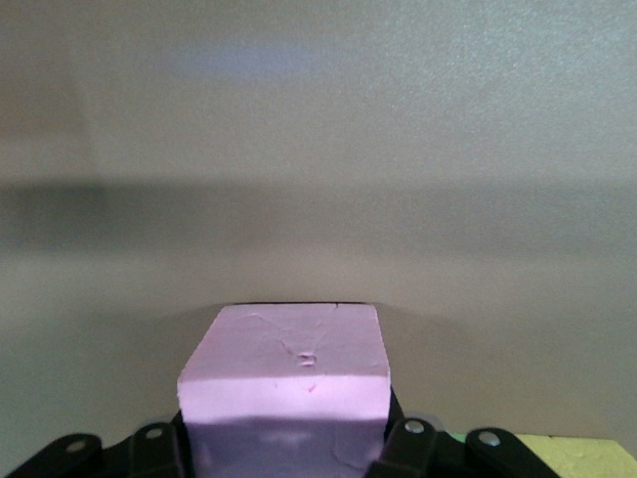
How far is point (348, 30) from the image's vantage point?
0.477ft

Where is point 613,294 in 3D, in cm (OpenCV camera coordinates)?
(13.0, 2.4, 17.1)

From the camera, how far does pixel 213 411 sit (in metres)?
0.114

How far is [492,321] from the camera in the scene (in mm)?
175

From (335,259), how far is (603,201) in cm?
11.3

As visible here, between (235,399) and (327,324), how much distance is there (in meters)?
0.046

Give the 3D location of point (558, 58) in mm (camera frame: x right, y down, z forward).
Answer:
(90, -67, 146)

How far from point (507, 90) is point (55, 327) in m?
0.219

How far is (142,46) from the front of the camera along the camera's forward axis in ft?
0.487

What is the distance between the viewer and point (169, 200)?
16.4cm

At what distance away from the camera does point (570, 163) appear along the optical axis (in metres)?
0.156

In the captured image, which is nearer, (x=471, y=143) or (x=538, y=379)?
(x=471, y=143)

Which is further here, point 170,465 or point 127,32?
point 127,32

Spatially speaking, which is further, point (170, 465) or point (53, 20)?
point (53, 20)

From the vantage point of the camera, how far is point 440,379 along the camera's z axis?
0.184 m

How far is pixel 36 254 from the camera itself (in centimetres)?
17.2

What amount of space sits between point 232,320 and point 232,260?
31 millimetres

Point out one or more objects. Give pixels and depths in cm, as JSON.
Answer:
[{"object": "pink block", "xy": [290, 363], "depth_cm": 11.7}]
